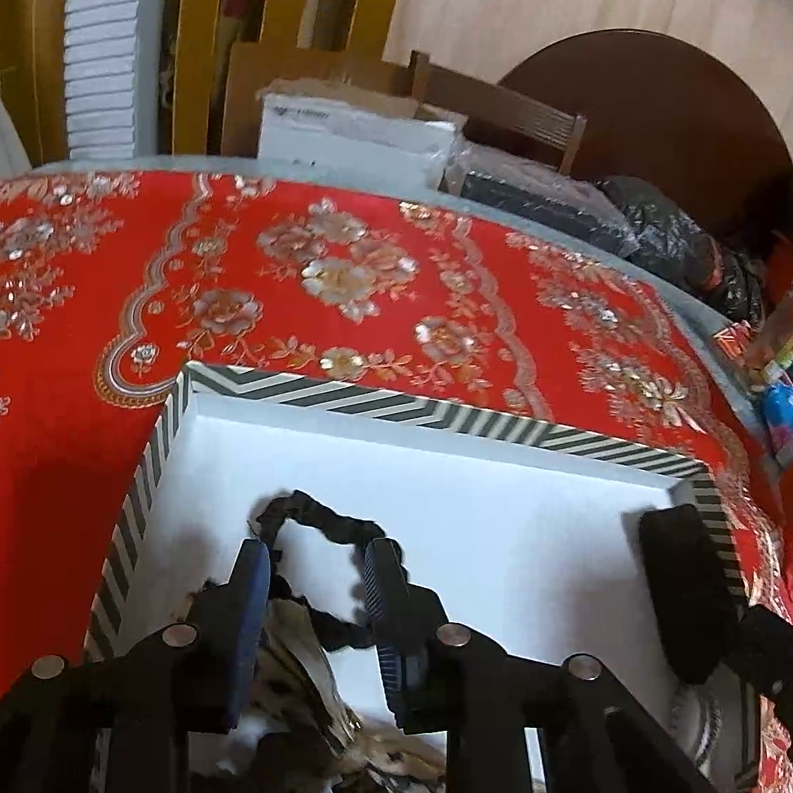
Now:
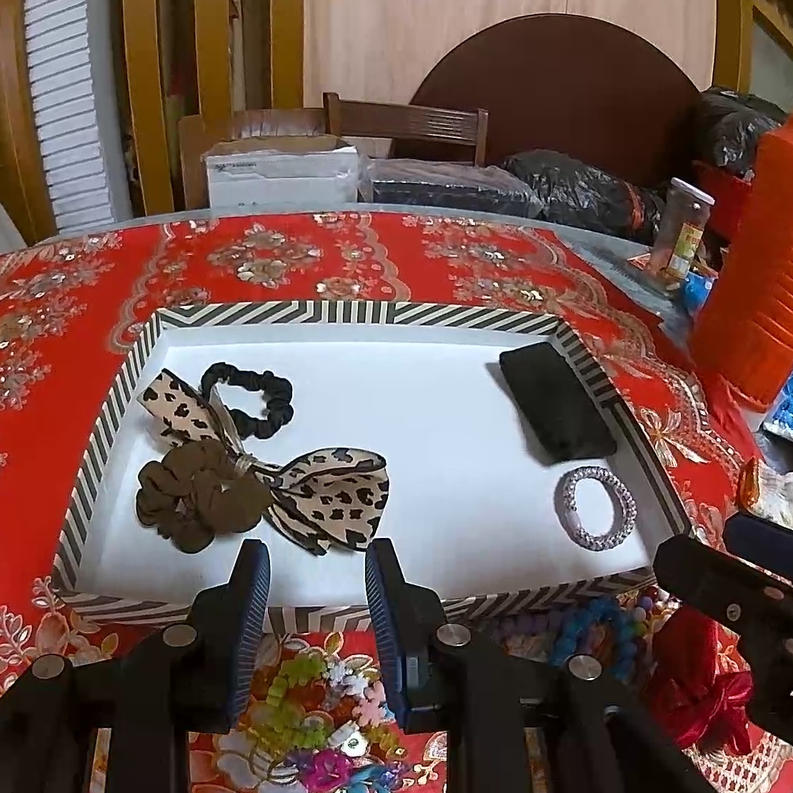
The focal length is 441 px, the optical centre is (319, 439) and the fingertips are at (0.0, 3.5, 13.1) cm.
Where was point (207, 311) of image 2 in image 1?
[270, 382]
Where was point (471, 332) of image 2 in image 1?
[615, 467]
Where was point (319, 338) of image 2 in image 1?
[434, 447]
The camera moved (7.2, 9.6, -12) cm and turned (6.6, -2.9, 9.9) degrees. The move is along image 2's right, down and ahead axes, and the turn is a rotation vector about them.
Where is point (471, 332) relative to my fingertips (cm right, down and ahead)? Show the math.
Match in image 1: (615, 467)
Lens distortion: too large to triangulate
Depth: about 33.2 cm
Right of the camera: about 12.2 cm
Down from the camera: about -8.6 cm
Offset = (right, down, depth) - fingertips = (12.2, -8.6, 33.2) - (0.0, 3.5, 13.1) = (12.2, -12.1, 20.1) cm
Is that point where the fingertips would close? no
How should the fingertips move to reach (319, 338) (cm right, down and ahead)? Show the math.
Match in image 1: (434, 447)
Lens distortion: small
Corrected for the turn = (434, 447) rotated by (-6.6, 2.9, -9.9) degrees = (463, 476)
Shift in x = 463 - 319 = 144 px
Pixels from centre = 463 - 319 = 144 px
Depth = (focal length * move right - pixels from centre * move ahead) / shift = (441 * 7.2 - 144 * (-12)) / 144 = (3175.2 - (-1728)) / 144 = 4903.2 / 144 = 34.0 cm
Right of the camera: about 0.0 cm
Down from the camera: about -8.0 cm
Offset = (right, down, depth) - fingertips = (0.0, -8.0, 34.0) - (0.0, 3.5, 13.1) = (0.0, -11.5, 20.9) cm
Is that point where the fingertips would close? no
